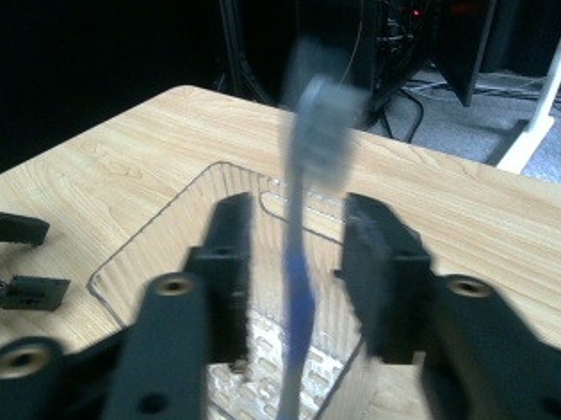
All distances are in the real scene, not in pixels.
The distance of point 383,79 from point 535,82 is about 70.1cm.
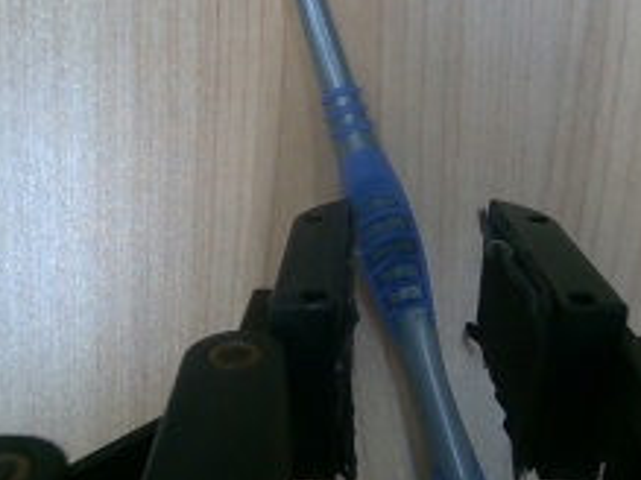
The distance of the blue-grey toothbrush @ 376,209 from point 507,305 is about 3.8cm.
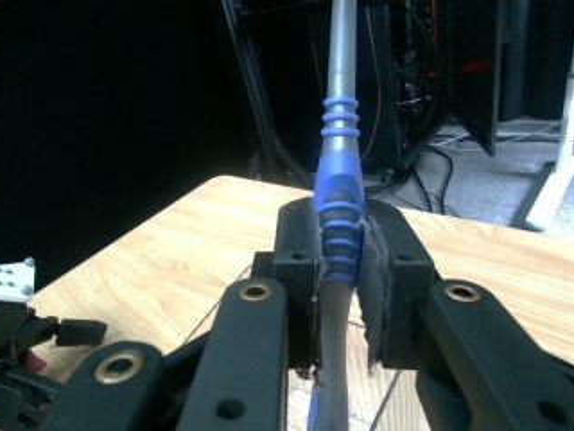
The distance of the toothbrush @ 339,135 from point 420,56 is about 199.9cm.
